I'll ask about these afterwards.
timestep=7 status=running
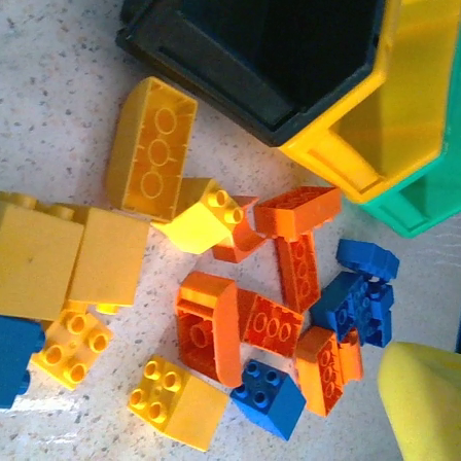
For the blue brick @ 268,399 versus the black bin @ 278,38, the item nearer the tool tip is the blue brick.
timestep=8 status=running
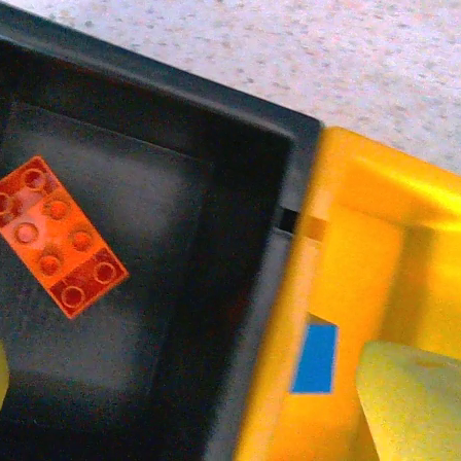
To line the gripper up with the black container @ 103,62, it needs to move 23 mm to the left.
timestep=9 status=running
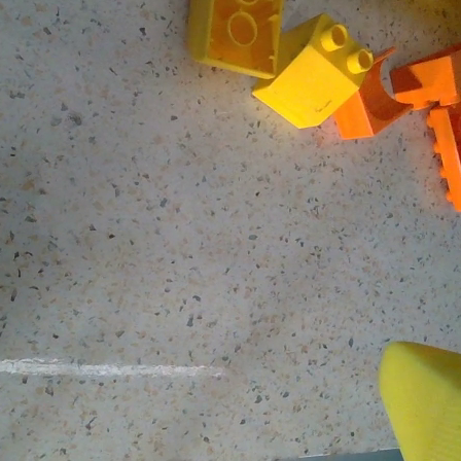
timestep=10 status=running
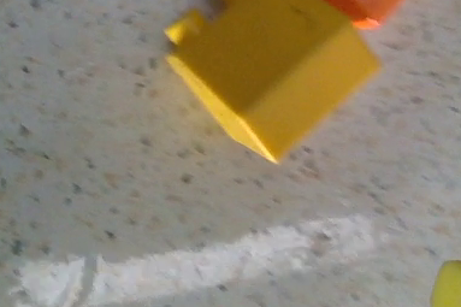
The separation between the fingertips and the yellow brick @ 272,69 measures 46 mm.
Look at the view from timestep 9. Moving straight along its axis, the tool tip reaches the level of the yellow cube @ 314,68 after 104 mm.
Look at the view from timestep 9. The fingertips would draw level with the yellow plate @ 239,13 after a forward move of 101 mm.
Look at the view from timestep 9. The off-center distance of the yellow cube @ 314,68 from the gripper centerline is 53 mm to the right.
